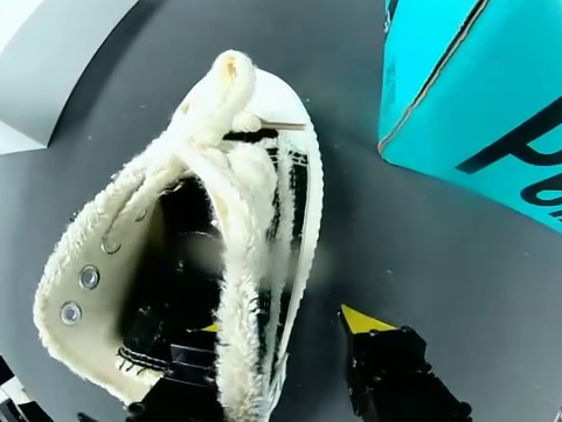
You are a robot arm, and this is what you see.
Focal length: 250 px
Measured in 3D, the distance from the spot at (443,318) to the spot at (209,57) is 292 millimetres.
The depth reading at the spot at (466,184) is 141 millimetres.
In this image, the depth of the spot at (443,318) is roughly 135 millimetres.
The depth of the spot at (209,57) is 193 millimetres.
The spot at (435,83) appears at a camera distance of 79 millimetres.
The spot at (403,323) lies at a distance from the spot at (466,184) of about 109 millimetres.
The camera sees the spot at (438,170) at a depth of 141 millimetres.
